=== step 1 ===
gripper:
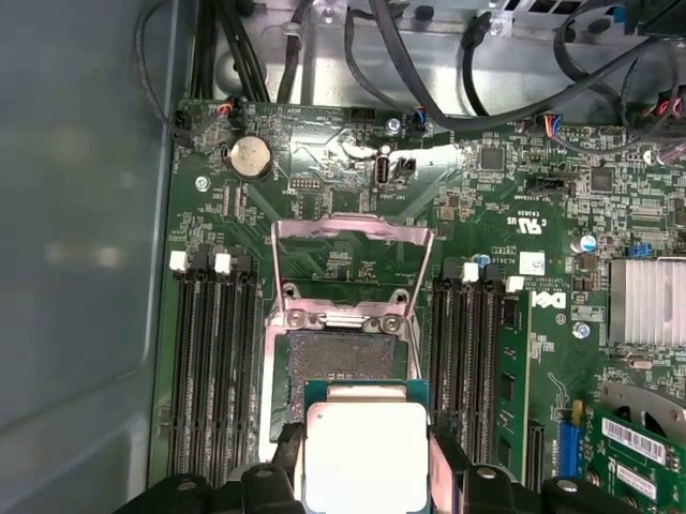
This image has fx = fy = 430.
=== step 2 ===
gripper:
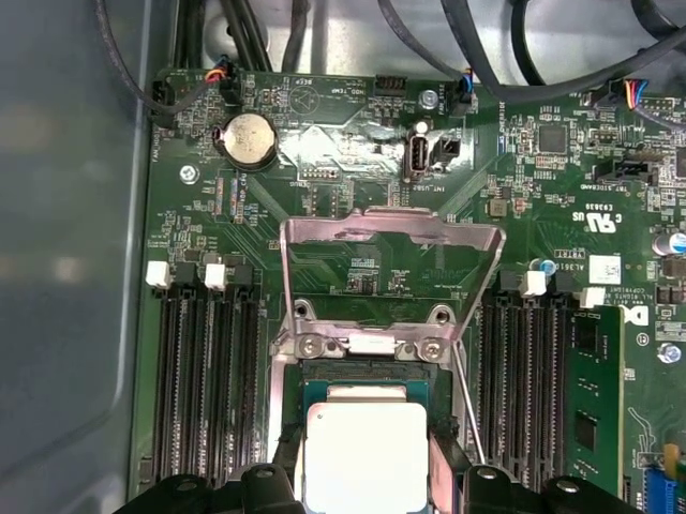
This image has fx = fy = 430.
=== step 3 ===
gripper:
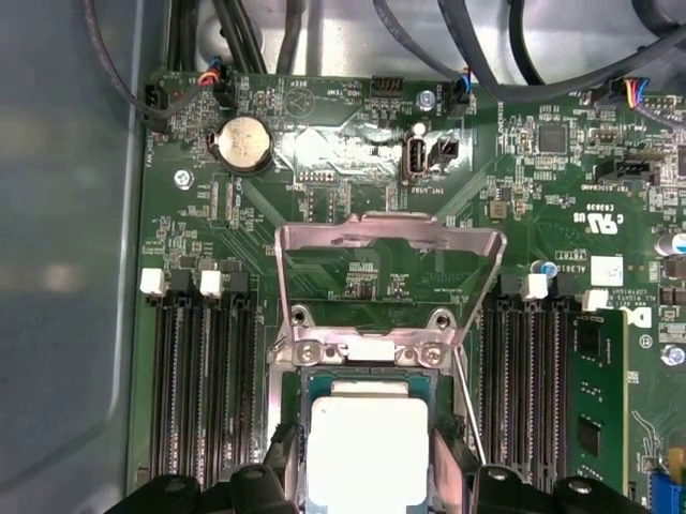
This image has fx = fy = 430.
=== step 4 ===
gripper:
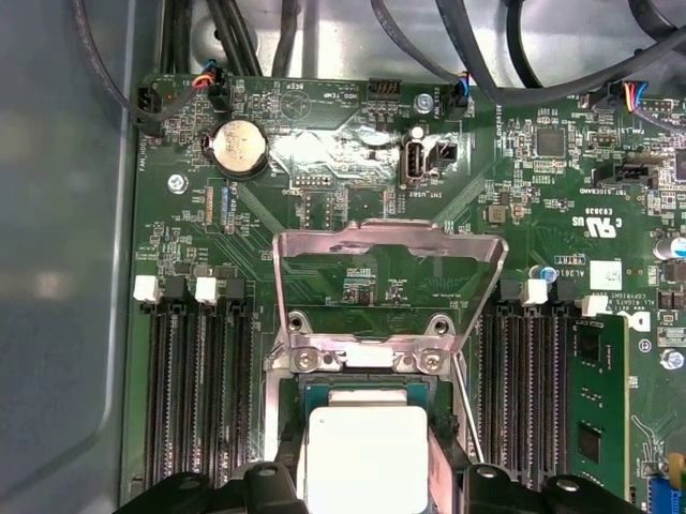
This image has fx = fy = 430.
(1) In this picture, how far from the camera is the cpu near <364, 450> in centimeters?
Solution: 14.8
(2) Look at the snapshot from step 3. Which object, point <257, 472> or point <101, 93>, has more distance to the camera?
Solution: point <101, 93>
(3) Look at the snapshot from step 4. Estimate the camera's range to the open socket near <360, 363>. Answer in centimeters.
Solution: 15.7
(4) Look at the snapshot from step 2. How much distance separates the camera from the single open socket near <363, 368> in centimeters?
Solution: 15.8
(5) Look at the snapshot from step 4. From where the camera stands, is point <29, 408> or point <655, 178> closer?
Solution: point <29, 408>
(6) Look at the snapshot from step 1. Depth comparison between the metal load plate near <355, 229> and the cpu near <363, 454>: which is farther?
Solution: metal load plate
